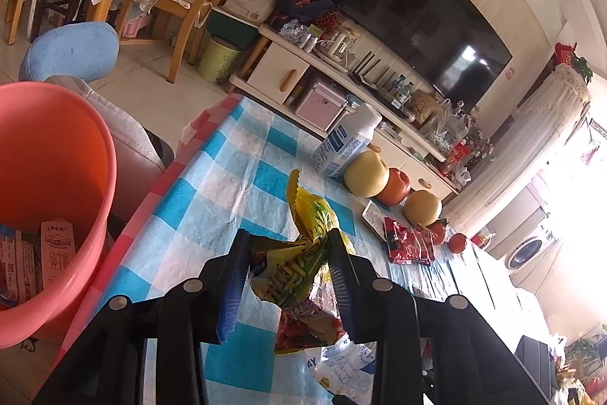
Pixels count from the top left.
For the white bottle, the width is 5.7 cm.
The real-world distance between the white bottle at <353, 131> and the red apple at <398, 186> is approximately 15.6 cm.
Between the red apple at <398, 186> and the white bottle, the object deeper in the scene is the red apple.
